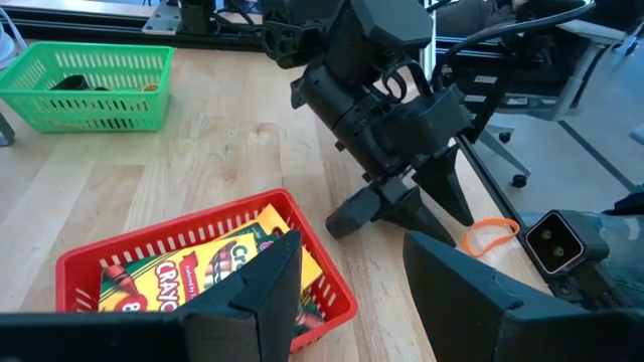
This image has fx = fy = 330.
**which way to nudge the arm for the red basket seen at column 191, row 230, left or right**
Left.

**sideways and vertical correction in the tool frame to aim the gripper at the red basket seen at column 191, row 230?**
10.5 centimetres left / 5.5 centimetres down.

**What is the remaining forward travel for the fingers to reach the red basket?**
Approx. 11.0 centimetres.

